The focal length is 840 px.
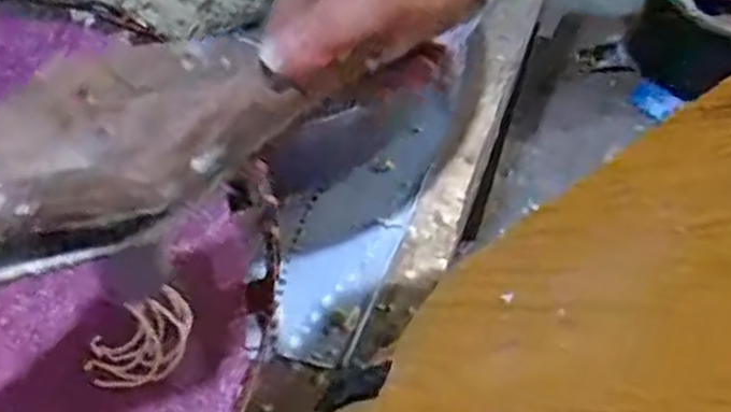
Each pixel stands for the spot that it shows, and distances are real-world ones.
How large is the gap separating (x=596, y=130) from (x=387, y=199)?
0.980 metres

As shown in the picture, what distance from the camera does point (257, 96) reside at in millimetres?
308

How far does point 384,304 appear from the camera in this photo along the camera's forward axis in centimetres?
66.4

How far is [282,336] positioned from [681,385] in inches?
16.85

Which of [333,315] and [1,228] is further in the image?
[333,315]

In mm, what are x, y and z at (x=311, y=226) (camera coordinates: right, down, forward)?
(-45, 17, 696)

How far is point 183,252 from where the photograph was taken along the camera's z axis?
0.448 meters

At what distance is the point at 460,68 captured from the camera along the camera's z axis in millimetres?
751

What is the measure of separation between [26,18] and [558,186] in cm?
120.8

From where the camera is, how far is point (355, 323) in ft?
2.154

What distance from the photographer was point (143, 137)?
29.0 centimetres

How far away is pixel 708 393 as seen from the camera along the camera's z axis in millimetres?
245

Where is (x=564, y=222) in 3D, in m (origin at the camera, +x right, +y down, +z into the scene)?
(0.084, 0.007, 0.352)

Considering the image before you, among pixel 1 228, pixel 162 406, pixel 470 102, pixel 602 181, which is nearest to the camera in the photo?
pixel 1 228

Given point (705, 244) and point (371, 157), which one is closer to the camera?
point (705, 244)

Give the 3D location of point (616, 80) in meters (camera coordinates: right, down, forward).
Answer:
(0.489, -0.245, 1.624)

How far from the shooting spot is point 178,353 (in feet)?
1.399

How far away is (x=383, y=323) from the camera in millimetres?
661

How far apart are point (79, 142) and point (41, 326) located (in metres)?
0.178

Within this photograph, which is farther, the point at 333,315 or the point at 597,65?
the point at 597,65

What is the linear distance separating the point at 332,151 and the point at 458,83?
13.8 cm

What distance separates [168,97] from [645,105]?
147.3 cm

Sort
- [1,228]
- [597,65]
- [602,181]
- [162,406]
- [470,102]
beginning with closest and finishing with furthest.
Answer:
[1,228]
[602,181]
[162,406]
[470,102]
[597,65]
